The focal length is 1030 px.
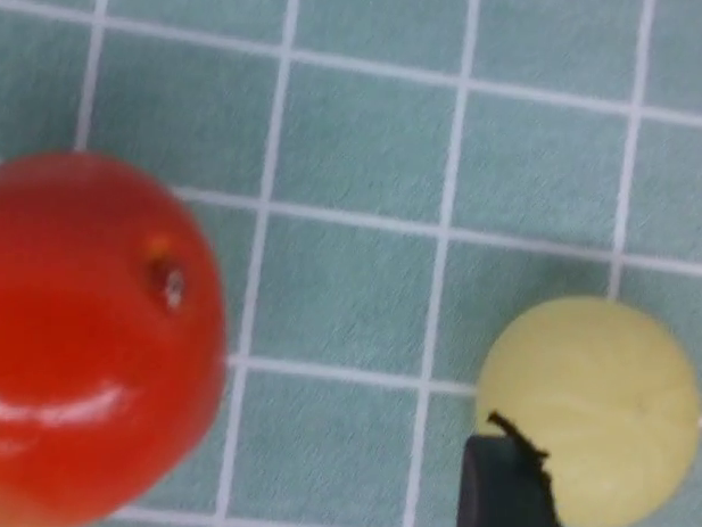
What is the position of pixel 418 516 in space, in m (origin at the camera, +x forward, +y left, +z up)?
(0.263, -0.017, -0.064)

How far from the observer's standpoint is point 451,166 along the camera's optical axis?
270mm

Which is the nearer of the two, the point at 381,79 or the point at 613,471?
the point at 613,471

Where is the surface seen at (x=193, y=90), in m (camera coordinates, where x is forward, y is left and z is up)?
(0.257, 0.040, 0.044)

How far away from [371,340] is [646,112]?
0.097m

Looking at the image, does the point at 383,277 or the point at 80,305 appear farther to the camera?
the point at 383,277

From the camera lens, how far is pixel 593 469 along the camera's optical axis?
0.238m

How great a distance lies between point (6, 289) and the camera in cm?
17.6

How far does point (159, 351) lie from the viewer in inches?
7.37

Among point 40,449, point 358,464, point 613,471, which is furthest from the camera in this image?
point 358,464

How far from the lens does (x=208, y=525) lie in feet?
0.827

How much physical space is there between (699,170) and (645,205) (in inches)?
0.71

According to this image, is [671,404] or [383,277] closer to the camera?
[671,404]

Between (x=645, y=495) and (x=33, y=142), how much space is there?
0.168 meters

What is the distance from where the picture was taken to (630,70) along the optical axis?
281mm

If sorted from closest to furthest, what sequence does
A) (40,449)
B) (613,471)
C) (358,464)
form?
(40,449) → (613,471) → (358,464)

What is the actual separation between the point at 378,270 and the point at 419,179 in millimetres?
26

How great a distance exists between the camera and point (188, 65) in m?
0.257

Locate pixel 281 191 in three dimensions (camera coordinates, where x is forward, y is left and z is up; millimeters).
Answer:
(260, 18, 18)

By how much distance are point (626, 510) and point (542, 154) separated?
0.093 meters

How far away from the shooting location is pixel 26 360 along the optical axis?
0.575ft

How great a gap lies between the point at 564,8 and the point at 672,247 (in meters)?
0.070

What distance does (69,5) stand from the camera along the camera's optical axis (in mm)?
252
